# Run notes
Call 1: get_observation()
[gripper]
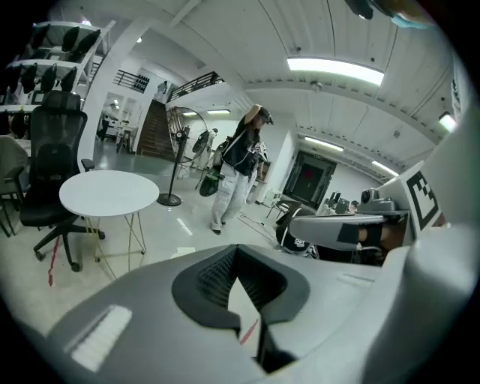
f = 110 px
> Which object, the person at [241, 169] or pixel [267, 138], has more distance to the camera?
Pixel [267, 138]
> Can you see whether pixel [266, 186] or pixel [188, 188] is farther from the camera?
Pixel [266, 186]
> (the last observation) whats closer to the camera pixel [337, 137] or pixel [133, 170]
Pixel [133, 170]
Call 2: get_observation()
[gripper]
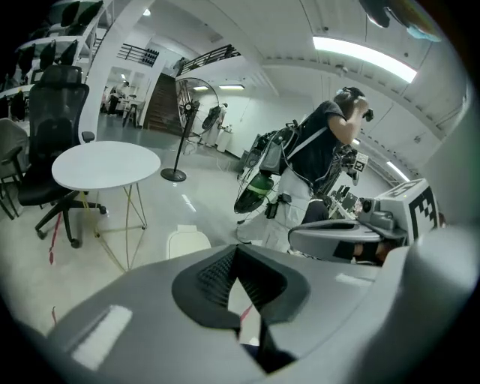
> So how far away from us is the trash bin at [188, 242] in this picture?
1.6 ft
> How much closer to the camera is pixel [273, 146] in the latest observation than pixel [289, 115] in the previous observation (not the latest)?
6.8 ft
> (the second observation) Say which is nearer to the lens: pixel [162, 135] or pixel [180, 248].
Pixel [180, 248]
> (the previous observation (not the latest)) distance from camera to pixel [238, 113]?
12.2 ft
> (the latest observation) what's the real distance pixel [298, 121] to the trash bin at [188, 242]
11.1 ft
